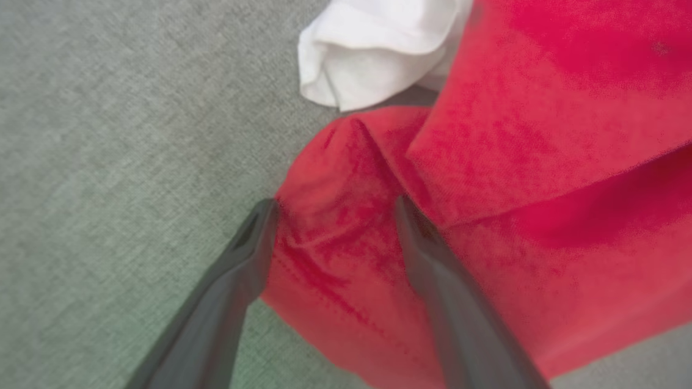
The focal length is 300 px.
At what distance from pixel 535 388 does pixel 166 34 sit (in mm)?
130

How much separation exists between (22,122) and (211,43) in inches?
2.47

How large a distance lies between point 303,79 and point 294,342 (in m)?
0.088

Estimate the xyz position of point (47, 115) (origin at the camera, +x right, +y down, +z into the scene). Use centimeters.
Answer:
(-9.2, -2.4, 8.9)

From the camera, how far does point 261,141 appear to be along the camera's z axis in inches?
3.84

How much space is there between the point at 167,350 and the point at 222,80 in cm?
7.6

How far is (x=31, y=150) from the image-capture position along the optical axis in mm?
89

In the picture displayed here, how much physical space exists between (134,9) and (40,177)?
0.197ft

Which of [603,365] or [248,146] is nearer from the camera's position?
[248,146]

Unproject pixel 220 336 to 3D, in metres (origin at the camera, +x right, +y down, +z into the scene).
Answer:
(-0.026, 0.030, 0.063)

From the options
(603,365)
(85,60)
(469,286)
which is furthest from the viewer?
(603,365)

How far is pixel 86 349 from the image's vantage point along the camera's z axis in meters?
0.094

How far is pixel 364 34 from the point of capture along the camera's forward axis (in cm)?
8.2

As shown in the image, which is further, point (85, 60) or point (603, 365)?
point (603, 365)

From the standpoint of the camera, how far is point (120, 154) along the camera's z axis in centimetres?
9.2

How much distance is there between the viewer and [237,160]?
0.318 ft

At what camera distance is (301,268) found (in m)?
0.100

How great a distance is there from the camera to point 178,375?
56 millimetres

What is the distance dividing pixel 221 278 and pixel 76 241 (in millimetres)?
58

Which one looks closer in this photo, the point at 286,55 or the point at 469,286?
the point at 469,286

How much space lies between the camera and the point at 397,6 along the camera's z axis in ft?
0.265

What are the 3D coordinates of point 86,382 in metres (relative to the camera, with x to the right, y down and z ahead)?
(-0.083, 0.061, 0.095)

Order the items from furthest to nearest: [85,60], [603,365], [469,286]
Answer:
[603,365] → [85,60] → [469,286]
